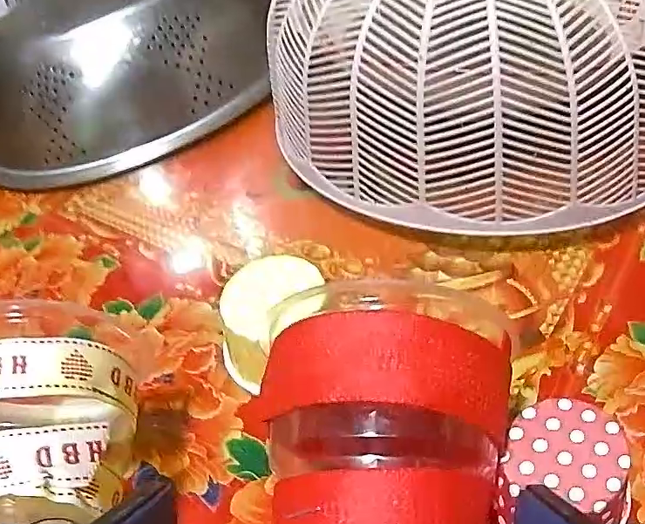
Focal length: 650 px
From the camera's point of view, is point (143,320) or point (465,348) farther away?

point (143,320)

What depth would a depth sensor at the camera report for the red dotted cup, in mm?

152 mm

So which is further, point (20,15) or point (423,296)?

point (20,15)

